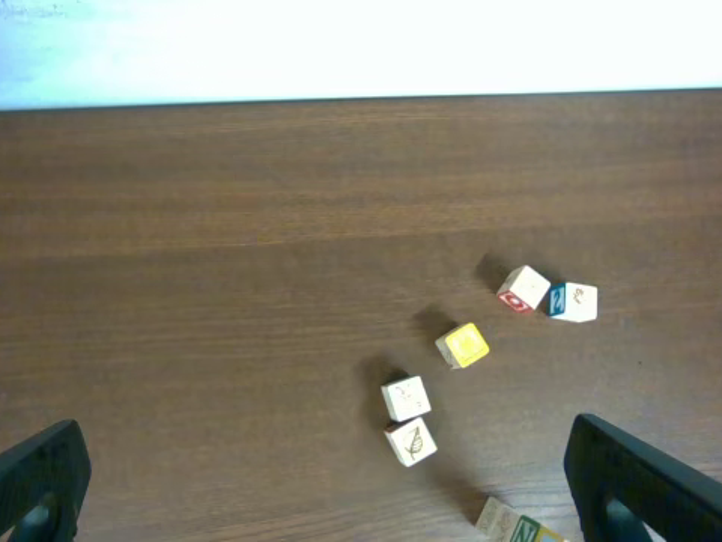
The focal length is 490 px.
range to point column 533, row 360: 47.3 cm
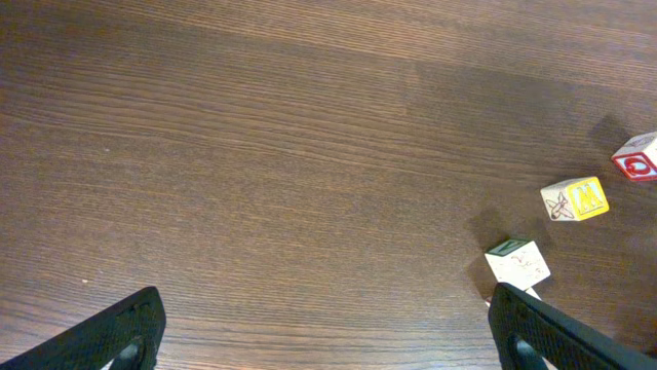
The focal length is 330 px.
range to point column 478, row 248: 29.4 cm
